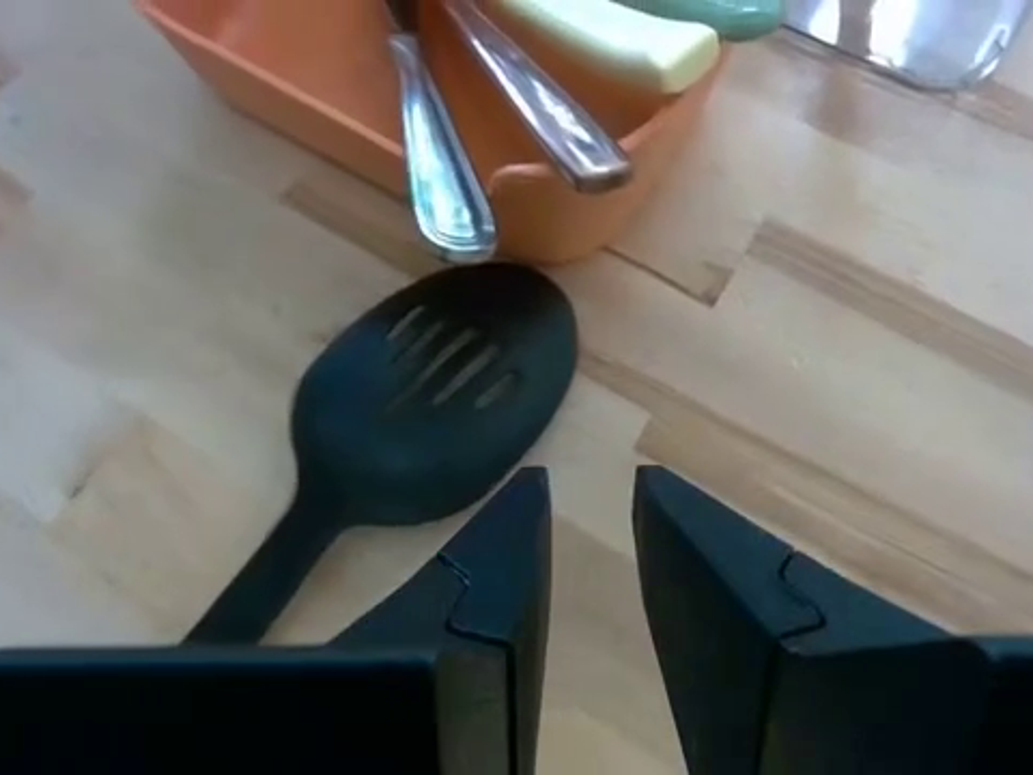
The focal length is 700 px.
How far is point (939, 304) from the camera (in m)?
0.240
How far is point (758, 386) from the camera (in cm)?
23.1
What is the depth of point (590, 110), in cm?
17.9
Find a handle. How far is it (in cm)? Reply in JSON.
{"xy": [590, 160], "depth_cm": 15.6}
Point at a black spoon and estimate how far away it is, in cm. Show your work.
Location: (433, 390)
Edge pixels: (309, 369), (413, 524)
Span in the image = √((413 - 309)² + (524 - 369)²) = 187 px
Physical span ≈ 5.6 cm
Distance = focal length · physical span / span in the image = 700 · 5.6 / 187 = 21.0 cm
